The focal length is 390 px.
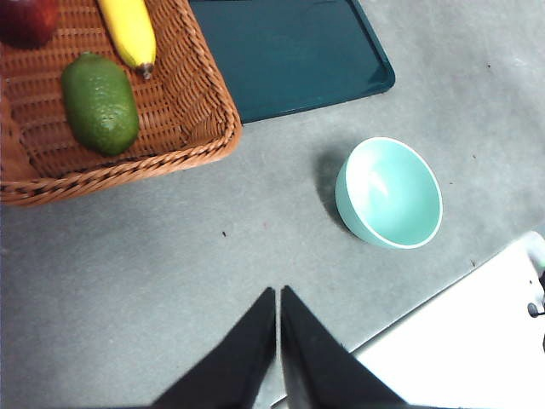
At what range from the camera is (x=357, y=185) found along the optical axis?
0.453m

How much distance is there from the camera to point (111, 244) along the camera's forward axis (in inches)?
12.68

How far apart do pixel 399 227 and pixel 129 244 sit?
0.922 feet

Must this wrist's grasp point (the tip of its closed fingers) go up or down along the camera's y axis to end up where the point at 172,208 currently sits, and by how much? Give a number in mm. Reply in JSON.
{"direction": "up", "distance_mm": 27}

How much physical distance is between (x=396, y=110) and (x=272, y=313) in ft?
1.552

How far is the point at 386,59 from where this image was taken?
0.536 metres

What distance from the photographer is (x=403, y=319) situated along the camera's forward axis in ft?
1.374

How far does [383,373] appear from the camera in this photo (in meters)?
0.387

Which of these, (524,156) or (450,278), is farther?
(524,156)

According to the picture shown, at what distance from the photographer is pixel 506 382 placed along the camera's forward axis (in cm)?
44.6

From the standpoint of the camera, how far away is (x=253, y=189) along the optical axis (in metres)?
0.394

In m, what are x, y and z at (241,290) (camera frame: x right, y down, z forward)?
(-0.034, 0.078, 0.355)

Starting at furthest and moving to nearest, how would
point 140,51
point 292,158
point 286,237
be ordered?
point 292,158, point 286,237, point 140,51

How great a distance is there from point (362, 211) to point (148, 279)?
0.799 ft

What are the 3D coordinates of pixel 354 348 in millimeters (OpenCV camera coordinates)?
(75, 142, 384)

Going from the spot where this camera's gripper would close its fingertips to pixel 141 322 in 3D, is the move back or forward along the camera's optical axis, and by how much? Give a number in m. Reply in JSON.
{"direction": "forward", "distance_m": 0.190}

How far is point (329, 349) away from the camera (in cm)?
8.4

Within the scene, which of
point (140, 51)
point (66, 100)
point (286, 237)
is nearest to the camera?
point (66, 100)

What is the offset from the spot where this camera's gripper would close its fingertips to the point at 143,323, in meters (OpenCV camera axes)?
(-0.110, 0.066, 0.191)

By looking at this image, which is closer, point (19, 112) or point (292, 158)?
point (19, 112)

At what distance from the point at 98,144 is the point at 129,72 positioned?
105mm

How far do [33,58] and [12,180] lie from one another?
133 millimetres

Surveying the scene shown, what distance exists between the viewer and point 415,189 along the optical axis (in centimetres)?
44.0

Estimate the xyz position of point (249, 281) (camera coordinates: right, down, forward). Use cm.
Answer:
(-2.8, 7.1, 36.0)

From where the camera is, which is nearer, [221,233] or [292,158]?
[221,233]

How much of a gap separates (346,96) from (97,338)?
377 millimetres

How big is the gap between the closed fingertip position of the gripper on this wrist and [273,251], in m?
0.258
